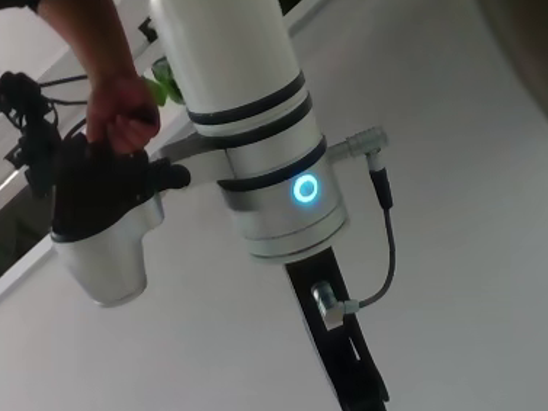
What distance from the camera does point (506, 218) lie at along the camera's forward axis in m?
0.692

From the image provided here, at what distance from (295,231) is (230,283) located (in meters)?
0.385

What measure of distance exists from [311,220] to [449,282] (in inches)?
10.61

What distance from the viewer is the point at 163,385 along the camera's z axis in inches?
32.08

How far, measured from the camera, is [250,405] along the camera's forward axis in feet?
2.441

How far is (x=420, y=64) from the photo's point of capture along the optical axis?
2.752 feet

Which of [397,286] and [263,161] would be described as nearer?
[263,161]

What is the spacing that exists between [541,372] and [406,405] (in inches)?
4.16

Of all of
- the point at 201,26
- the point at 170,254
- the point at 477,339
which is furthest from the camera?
the point at 170,254

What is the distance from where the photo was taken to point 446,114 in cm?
78.7

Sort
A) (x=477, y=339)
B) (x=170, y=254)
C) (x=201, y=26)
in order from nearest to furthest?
(x=201, y=26)
(x=477, y=339)
(x=170, y=254)

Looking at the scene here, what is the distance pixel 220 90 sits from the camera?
16.89 inches

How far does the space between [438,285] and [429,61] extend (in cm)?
24.2

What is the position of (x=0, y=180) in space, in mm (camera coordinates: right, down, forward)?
(-394, -35, 1316)

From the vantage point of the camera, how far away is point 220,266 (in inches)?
33.61

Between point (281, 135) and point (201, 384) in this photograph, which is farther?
point (201, 384)

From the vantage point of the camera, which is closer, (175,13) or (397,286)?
(175,13)

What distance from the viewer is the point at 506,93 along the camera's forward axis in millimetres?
760

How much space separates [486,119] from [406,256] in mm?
139

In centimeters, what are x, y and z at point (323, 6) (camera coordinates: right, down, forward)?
(5.4, -21.4, 96.8)

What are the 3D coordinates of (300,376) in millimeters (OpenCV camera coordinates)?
(22, 143, 730)

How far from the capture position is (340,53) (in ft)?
2.996

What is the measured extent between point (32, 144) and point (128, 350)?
0.238 m
